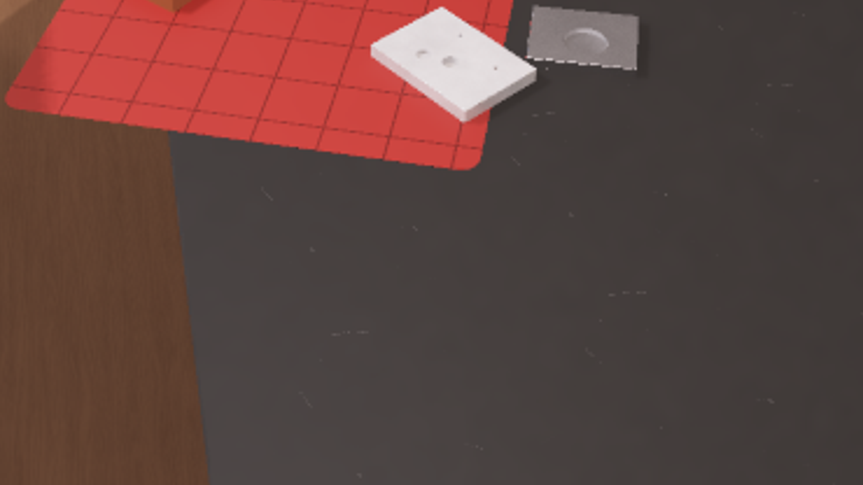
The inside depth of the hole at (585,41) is 0.5 cm.
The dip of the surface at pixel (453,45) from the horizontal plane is 1°.
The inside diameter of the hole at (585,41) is 3.8 cm.
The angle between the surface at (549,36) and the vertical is 90°.
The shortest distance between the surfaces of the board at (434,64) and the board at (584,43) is 0.8 cm.
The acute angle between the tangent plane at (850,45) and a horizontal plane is 0°.
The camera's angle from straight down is 44°.
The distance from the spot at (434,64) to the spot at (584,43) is 13.9 cm.
